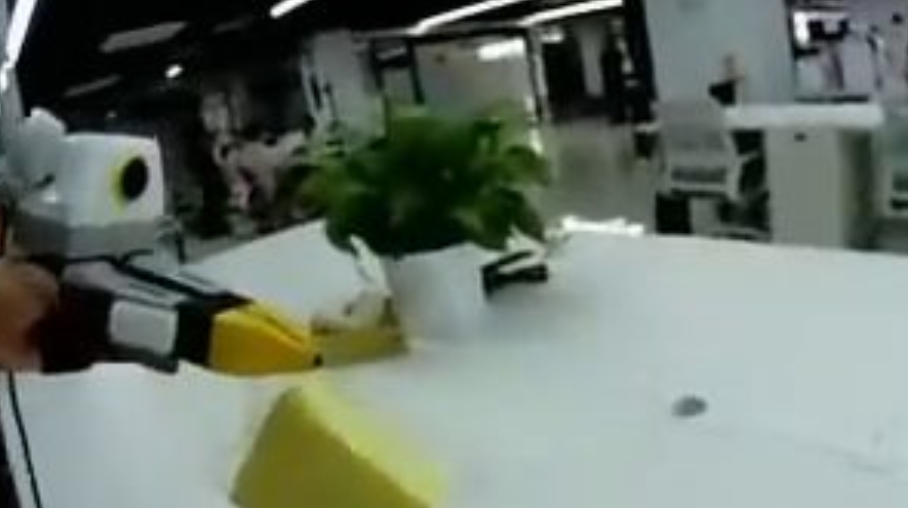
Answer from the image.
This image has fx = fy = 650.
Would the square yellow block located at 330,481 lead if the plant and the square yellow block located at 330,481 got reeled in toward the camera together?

Yes.

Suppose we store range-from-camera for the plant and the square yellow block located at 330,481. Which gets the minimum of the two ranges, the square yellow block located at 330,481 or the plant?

The square yellow block.

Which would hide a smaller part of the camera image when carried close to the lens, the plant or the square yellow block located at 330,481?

The square yellow block.

